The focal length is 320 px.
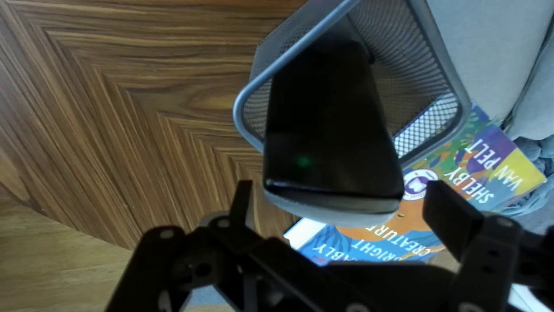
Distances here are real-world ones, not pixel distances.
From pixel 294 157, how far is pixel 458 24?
1.897ft

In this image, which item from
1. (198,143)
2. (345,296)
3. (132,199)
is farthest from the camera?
(132,199)

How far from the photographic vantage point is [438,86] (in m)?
0.166

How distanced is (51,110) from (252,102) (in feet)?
0.652

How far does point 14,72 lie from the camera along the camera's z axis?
0.235 metres

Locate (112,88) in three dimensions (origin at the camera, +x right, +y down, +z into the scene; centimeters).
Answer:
(-13.1, -5.5, 24.9)

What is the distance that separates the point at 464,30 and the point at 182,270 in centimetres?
64.6

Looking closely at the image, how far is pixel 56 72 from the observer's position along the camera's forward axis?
23.8 centimetres

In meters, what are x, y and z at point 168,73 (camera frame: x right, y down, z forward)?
(-0.086, -0.066, 0.246)

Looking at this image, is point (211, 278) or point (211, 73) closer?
point (211, 278)

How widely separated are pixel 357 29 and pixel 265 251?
0.186 meters

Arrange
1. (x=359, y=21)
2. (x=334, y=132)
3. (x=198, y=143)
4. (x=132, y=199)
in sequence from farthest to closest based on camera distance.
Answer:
(x=132, y=199) > (x=198, y=143) > (x=359, y=21) > (x=334, y=132)

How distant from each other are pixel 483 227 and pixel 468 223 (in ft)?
0.040

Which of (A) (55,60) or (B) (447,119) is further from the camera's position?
(A) (55,60)

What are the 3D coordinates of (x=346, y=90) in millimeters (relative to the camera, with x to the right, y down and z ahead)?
(35, -36, 167)

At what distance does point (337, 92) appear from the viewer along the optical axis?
0.544 ft

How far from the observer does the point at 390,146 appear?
14.1 centimetres

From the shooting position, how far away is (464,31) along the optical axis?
0.572m

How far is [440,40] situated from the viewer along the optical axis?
0.458ft

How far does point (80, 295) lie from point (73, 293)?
3.4 centimetres

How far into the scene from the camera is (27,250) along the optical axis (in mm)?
1444

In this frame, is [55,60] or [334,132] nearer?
[334,132]

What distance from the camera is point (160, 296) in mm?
82
